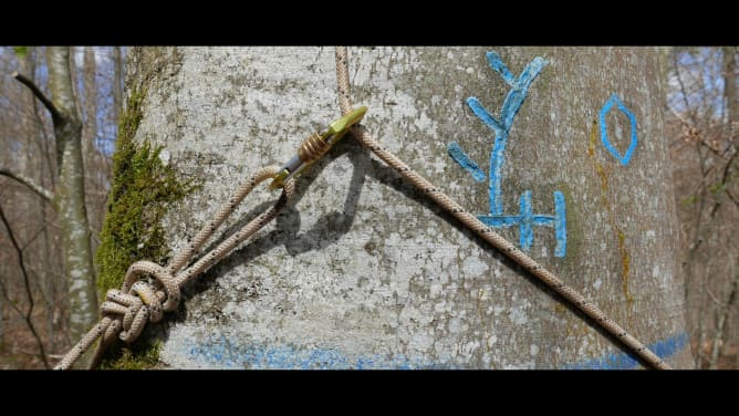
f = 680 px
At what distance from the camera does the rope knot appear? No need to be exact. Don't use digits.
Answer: twenty-five inches
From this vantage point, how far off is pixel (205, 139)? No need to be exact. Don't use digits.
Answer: twenty-five inches
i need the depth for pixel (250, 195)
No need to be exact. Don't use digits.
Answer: twenty-five inches
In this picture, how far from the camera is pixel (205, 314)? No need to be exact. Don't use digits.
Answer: twenty-four inches
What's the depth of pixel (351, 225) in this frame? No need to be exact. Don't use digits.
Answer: twenty-five inches
